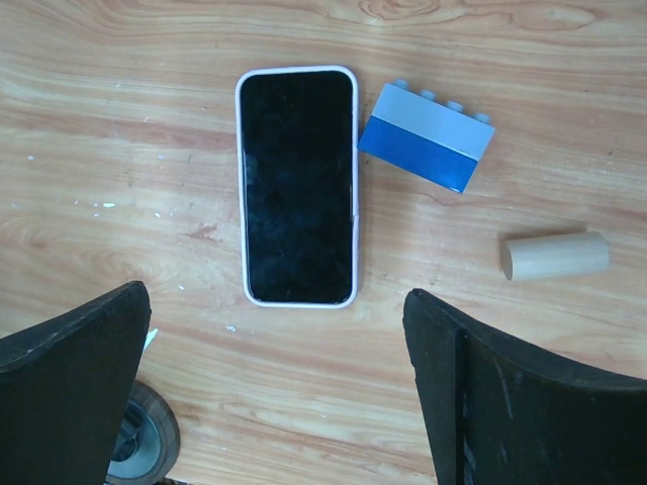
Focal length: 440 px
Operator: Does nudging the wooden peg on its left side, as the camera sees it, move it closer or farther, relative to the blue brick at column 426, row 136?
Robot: farther
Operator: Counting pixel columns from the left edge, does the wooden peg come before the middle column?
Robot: no
